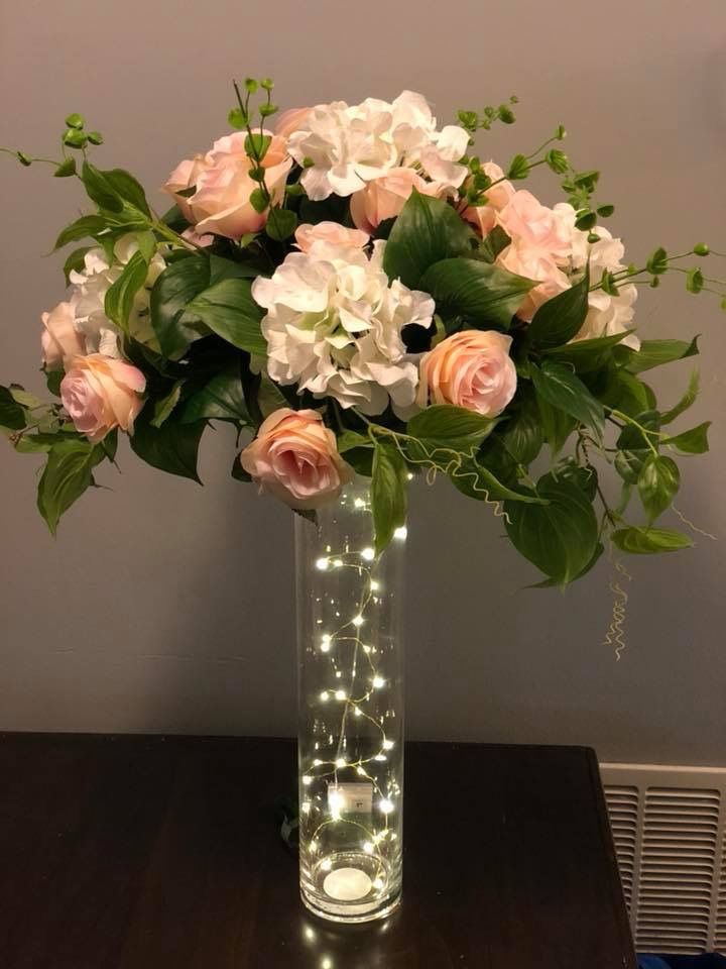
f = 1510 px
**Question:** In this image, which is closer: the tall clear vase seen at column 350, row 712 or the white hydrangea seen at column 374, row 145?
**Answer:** the white hydrangea

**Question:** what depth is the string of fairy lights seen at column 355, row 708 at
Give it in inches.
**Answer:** 59.3 in

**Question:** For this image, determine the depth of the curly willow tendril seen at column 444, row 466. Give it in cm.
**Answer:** 127.5 cm

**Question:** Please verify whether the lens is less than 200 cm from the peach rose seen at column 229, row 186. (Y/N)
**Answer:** Y

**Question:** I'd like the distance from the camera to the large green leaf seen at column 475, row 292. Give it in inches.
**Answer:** 49.7 in

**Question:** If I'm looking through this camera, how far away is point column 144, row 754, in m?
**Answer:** 1.874 m

